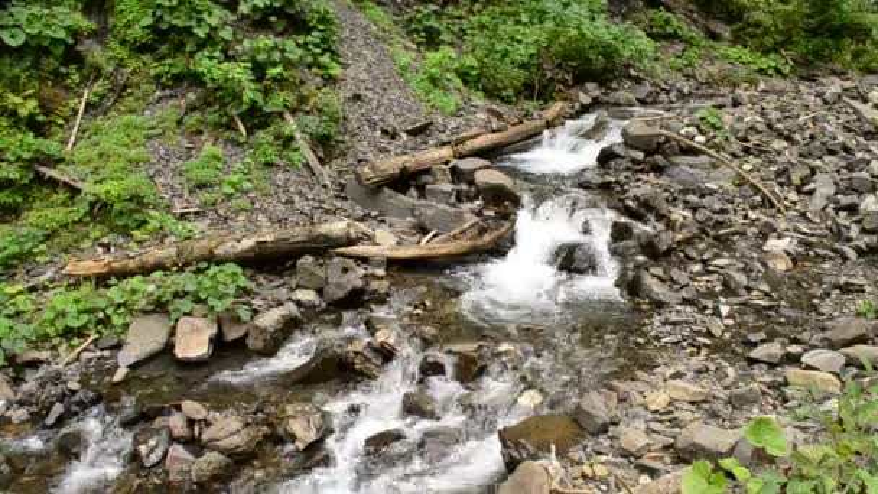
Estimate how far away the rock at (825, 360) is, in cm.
551.8
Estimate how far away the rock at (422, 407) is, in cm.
555.1
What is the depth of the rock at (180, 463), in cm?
493.4
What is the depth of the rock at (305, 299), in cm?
682.4
